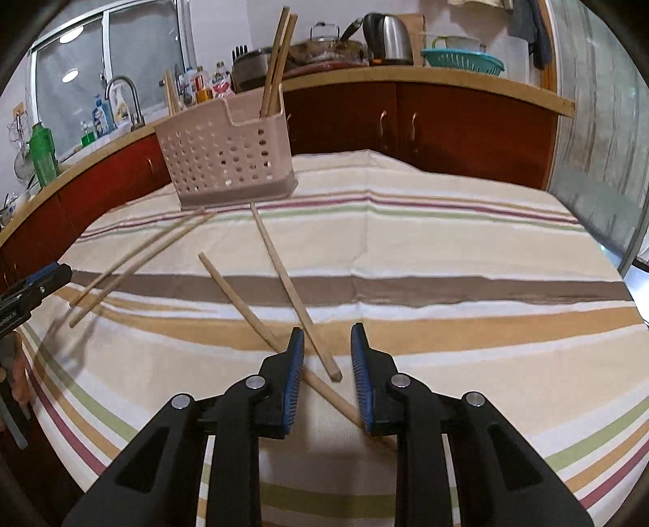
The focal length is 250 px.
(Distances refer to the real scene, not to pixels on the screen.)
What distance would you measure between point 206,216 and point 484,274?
0.314 m

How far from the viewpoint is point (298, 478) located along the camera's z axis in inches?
3.29

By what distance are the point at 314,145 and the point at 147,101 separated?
4.022 feet

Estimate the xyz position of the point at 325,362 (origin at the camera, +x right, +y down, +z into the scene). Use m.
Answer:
(0.000, 0.048, 0.130)

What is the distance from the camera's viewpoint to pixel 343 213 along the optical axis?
0.806ft

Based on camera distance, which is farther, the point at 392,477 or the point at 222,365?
the point at 222,365

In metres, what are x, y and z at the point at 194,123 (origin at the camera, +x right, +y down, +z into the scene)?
(-0.159, -0.181, 0.230)

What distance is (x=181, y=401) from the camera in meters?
0.063

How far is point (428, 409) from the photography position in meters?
0.062

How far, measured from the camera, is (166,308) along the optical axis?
6.91 inches

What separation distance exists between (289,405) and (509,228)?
0.258m

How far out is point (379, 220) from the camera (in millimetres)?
230

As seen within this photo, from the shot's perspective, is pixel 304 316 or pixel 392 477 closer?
pixel 392 477

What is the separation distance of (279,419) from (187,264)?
204mm

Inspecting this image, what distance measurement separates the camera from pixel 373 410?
6.7 cm

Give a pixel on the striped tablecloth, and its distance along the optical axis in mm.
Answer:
[446, 251], 186 mm

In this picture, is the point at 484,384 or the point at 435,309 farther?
the point at 435,309

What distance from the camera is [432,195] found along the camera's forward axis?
265mm
